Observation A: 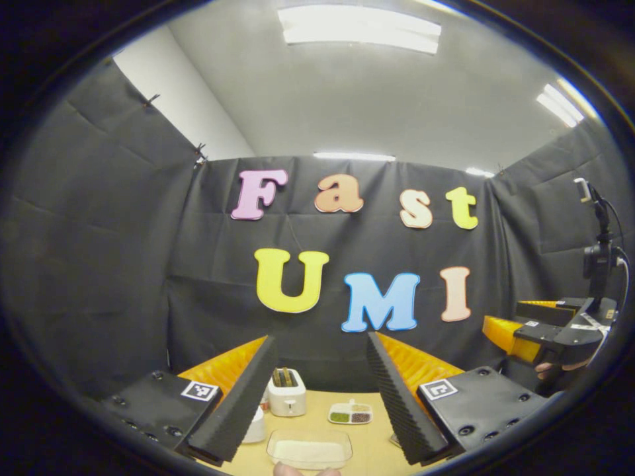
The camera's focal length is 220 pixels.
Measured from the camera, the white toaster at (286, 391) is 56.6 centimeters away.
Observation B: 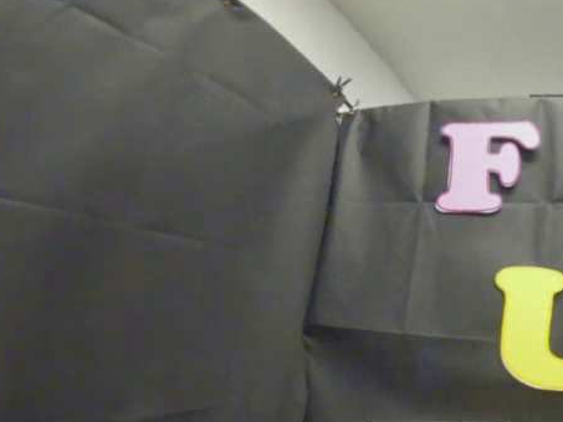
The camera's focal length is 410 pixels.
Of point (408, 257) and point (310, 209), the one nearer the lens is point (408, 257).
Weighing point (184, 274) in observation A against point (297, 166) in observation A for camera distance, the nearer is point (184, 274) in observation A.
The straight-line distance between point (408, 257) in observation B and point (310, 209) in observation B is 35.2 centimeters.
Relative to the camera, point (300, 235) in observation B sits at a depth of 118.4 centimeters.
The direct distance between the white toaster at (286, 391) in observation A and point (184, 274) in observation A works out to 86.1 centimeters.
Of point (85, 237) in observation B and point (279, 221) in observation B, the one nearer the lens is point (85, 237) in observation B.
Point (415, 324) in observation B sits 95.5 centimeters from the camera.
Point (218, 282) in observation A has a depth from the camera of 98.5 centimeters.
